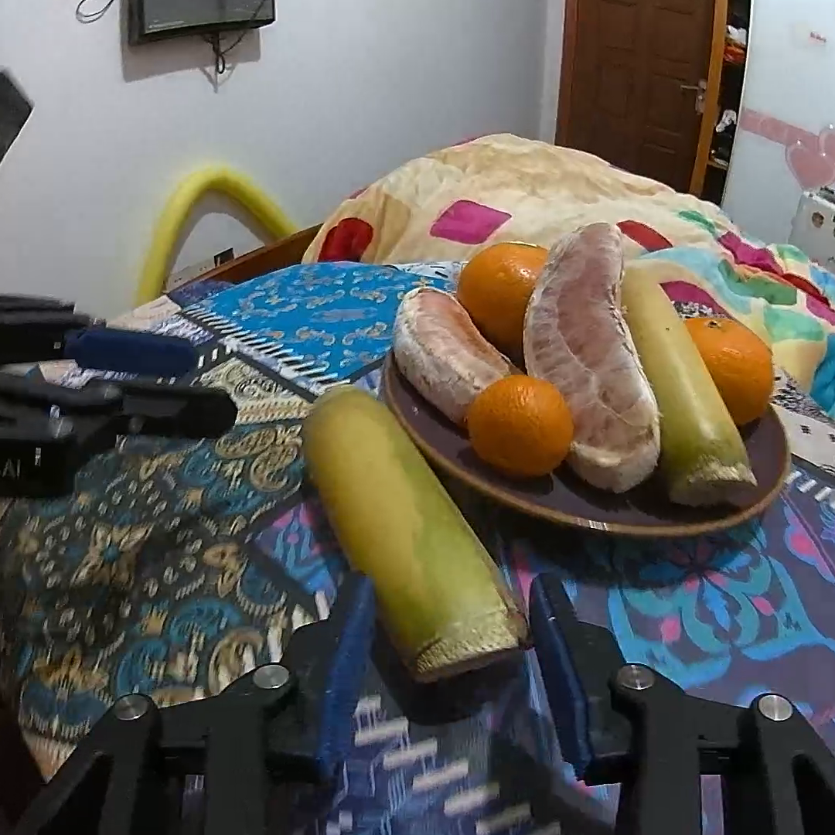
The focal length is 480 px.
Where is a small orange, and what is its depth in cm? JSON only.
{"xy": [519, 421], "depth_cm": 15.5}
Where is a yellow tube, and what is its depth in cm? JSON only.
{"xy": [223, 180], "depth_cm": 99.8}
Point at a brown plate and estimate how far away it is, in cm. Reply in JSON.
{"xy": [648, 519], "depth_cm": 15.3}
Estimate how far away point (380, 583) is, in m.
0.122
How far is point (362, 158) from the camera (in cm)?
138.8
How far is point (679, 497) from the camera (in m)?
0.148
